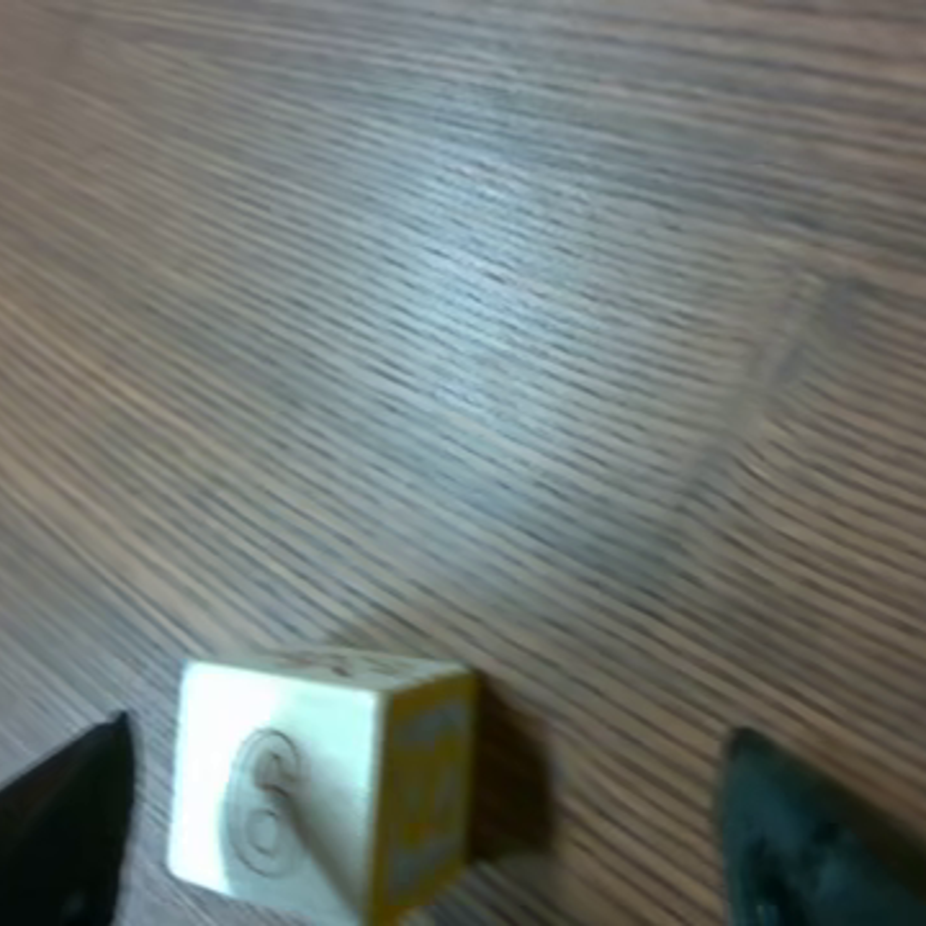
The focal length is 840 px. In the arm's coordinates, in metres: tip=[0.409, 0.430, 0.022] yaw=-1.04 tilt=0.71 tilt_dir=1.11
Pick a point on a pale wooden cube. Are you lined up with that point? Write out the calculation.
Pale wooden cube: pixel (294, 801)
Going straight down, the gripper lands at: (513, 727)
Gap right in the image ≈ -0.019 m
Gap up in the image ≈ -0.006 m
Image right, in the arm's axes = (cos(yaw), sin(yaw)) = (cos(-1.04), sin(-1.04)) = (0.506, -0.862)
Image up, in the arm's axes = (-sin(yaw), cos(yaw)) = (0.862, 0.506)
Move = gap right × image right + gap up × image up = -0.019 × (0.506, -0.862) + (-0.006) × (0.862, 0.506) = (-0.015, 0.013) m
Goal = tip + move = (0.409, 0.430) + (-0.015, 0.013) = (0.394, 0.443) m
Distance to move = √((-0.015)² + 0.013²) = 0.01985 m
Lined up (within 0.02 m)? 0.01985 < 0.02, so yes
